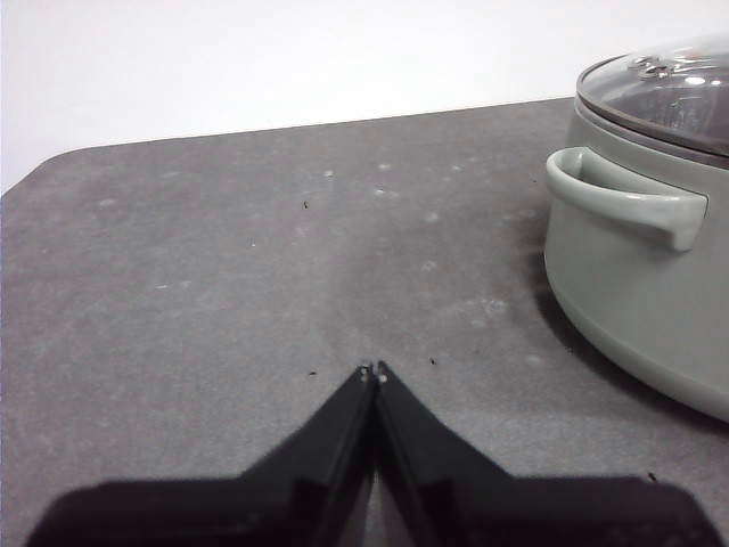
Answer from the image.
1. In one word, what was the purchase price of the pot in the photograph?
Indeterminable
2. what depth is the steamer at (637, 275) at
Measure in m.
0.239 m
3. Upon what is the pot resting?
On a grey, speckled surface.
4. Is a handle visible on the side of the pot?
Yes, a handle is visible on its side.
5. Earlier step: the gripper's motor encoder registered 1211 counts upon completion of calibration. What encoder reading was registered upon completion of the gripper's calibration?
1211 counts
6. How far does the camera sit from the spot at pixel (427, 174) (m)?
0.559 m
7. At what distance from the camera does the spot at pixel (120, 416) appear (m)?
0.288 m
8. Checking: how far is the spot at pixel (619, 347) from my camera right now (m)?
0.264 m
